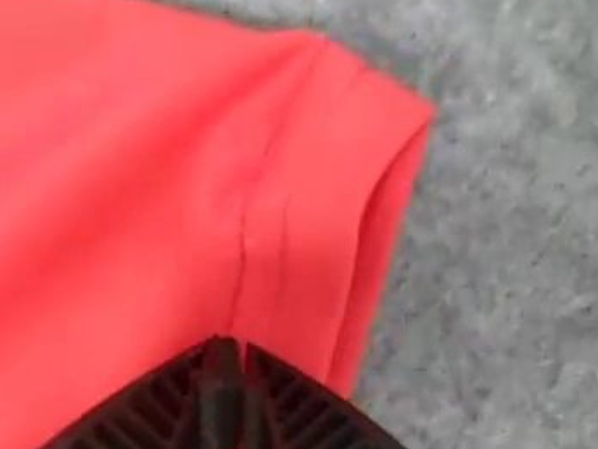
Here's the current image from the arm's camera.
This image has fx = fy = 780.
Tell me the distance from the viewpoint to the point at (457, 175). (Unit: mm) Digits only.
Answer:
133
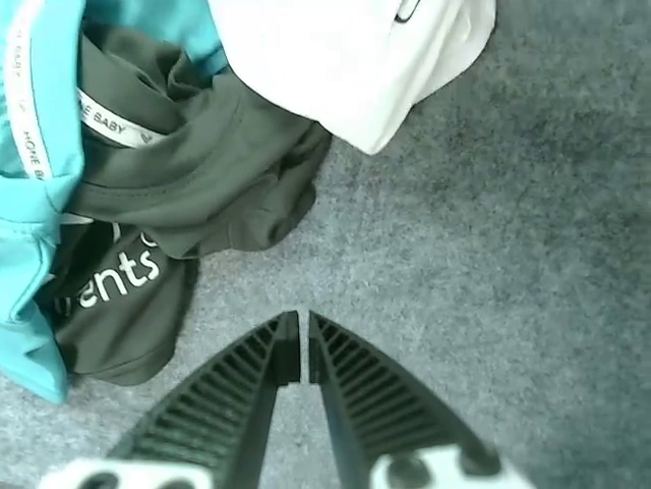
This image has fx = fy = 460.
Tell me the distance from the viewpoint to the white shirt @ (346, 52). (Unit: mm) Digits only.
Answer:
170
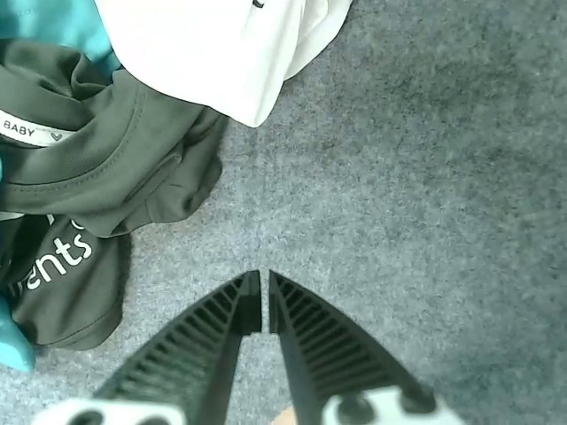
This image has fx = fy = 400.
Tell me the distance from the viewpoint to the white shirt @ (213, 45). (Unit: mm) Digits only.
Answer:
166
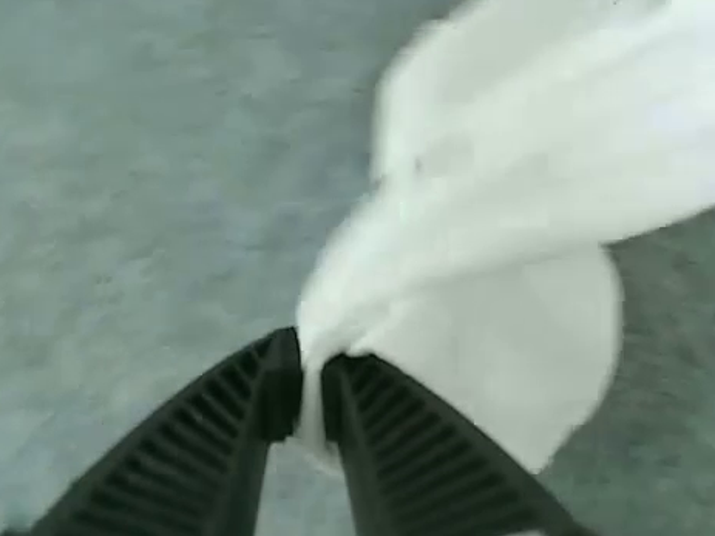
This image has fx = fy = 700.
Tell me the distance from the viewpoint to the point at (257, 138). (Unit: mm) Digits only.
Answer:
334
